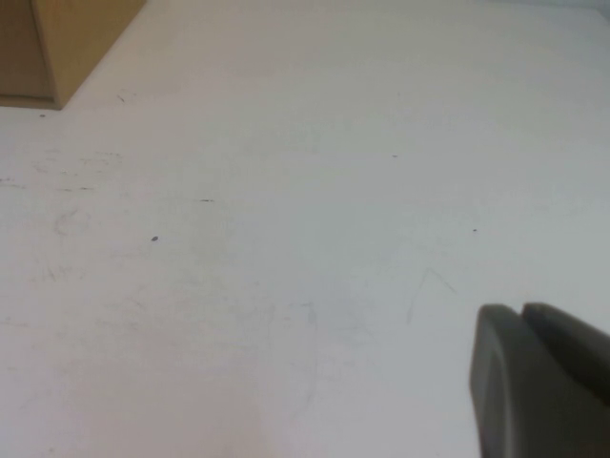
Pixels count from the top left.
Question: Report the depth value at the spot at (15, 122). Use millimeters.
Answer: 435 millimeters

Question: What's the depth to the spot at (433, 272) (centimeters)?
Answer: 32.2 centimeters

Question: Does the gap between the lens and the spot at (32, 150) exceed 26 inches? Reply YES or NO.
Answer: NO

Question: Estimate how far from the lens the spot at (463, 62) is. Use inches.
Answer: 21.3 inches

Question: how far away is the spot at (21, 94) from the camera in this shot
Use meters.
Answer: 0.439 meters

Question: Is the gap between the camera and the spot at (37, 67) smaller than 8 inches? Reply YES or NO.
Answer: NO

